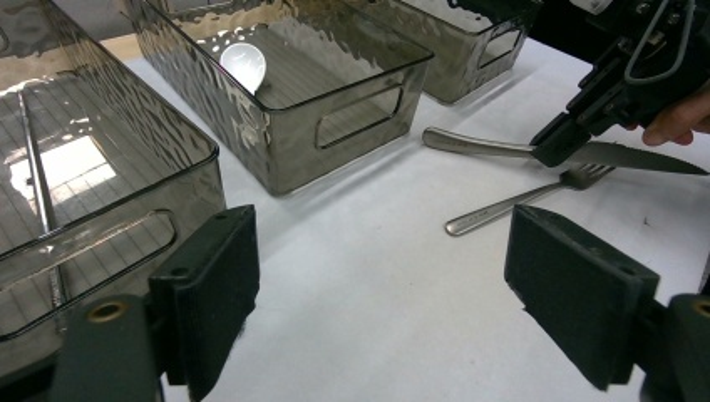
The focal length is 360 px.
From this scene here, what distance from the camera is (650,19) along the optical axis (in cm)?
23.4

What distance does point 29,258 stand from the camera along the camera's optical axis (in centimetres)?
14.0

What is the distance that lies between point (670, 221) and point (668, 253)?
0.041m

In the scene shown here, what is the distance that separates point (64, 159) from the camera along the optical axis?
26.4 cm

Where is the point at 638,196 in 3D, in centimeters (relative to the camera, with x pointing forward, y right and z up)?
(31.9, 25.1, 0.4)

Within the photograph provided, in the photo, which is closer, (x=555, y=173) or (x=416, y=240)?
(x=416, y=240)

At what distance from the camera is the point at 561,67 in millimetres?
472

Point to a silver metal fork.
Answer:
(511, 203)

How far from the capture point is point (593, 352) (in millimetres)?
70

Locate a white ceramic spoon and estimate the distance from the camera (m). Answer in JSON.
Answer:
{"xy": [245, 64], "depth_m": 0.346}

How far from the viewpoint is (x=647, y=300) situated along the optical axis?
0.208 ft

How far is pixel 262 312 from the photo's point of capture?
209 mm

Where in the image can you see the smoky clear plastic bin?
(335, 101)

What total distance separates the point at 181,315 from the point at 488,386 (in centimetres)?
18.6

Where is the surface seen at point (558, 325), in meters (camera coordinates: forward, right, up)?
(0.080, 0.045, -0.028)

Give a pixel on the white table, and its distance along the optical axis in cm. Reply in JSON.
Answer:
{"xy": [360, 277], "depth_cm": 23.3}

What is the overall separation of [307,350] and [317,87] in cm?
26.1

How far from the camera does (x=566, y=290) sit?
0.077 meters

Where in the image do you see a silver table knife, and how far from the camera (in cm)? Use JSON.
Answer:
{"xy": [503, 148], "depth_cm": 32.0}

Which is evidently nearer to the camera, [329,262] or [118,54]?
[329,262]

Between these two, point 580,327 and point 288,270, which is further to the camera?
point 288,270

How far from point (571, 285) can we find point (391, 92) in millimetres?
234
